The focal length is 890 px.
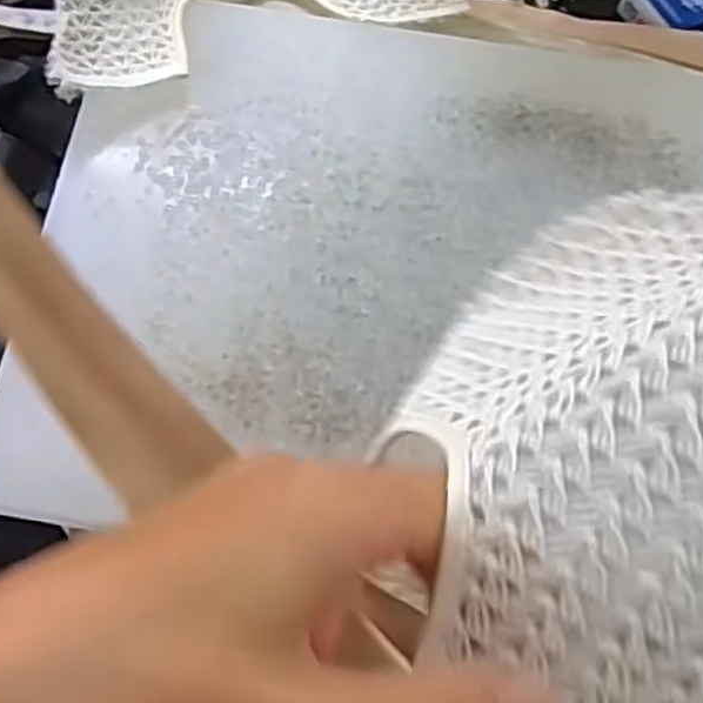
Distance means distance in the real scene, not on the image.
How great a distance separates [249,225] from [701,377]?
0.224 meters

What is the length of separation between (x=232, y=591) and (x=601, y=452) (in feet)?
0.268

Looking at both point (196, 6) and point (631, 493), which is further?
point (196, 6)

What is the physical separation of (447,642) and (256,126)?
0.257 m

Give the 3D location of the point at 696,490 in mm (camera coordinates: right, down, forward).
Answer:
(66, 25, 191)

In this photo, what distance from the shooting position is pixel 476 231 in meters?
0.395

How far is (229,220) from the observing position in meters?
0.379

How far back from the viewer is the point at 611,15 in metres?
0.529

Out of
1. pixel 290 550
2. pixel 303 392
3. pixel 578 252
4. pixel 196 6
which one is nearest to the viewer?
pixel 290 550

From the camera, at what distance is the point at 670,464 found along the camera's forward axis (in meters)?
0.193

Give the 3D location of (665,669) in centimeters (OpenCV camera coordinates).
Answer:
(6.0, 6.0, 19.8)

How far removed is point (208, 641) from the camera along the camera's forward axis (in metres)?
0.172

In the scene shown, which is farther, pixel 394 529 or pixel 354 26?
pixel 354 26

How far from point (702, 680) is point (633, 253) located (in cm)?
11.6

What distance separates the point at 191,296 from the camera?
0.362 m

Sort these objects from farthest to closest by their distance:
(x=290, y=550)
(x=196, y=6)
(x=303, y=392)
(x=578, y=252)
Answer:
1. (x=196, y=6)
2. (x=303, y=392)
3. (x=578, y=252)
4. (x=290, y=550)

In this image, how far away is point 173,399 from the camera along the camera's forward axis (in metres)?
0.282

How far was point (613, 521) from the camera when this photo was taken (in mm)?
197

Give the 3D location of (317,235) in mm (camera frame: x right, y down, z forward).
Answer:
(-15, -51, 384)

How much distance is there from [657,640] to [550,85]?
1.019 ft

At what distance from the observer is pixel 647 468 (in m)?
0.195

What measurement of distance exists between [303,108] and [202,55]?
0.185 feet
